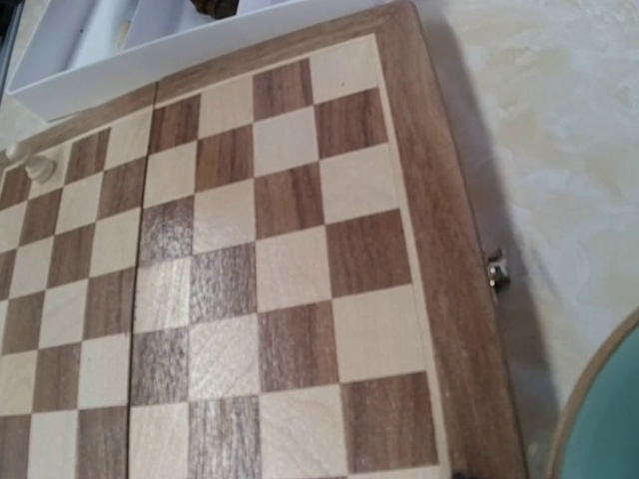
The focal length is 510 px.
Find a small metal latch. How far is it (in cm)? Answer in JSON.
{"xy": [497, 263], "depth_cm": 17.7}
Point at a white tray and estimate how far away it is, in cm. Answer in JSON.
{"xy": [81, 54], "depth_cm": 36.4}
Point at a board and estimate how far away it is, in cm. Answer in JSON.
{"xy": [225, 309], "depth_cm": 19.7}
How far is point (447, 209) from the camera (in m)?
0.183
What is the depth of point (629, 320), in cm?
11.3
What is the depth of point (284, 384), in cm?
17.6
